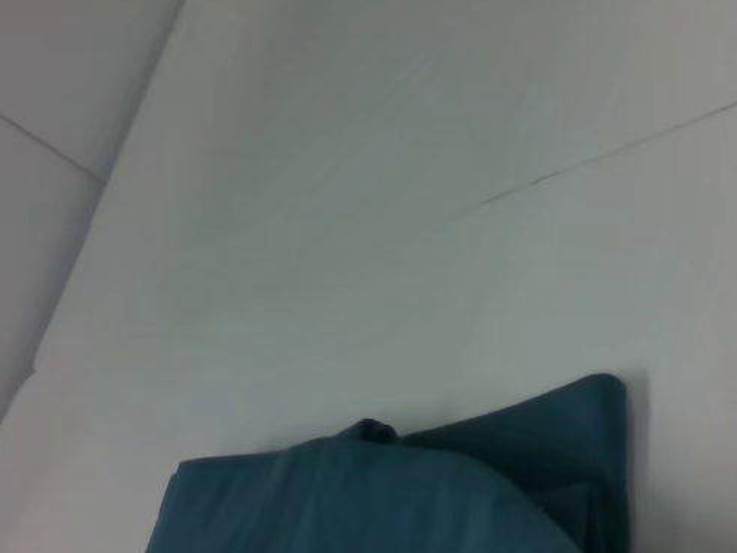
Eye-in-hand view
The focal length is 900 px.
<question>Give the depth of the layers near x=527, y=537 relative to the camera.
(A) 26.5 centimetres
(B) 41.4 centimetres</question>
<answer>A</answer>
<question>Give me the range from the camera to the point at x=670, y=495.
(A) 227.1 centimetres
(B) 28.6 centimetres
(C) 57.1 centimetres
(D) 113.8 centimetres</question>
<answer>B</answer>
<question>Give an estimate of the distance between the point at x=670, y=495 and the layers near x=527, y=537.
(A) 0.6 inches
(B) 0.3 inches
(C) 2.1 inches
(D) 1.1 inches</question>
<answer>C</answer>
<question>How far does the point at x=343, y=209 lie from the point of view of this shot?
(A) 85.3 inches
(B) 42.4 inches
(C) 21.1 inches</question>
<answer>C</answer>
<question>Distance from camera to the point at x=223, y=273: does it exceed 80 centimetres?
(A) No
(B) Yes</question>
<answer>A</answer>
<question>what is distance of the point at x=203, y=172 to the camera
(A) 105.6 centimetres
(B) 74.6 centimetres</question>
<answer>B</answer>
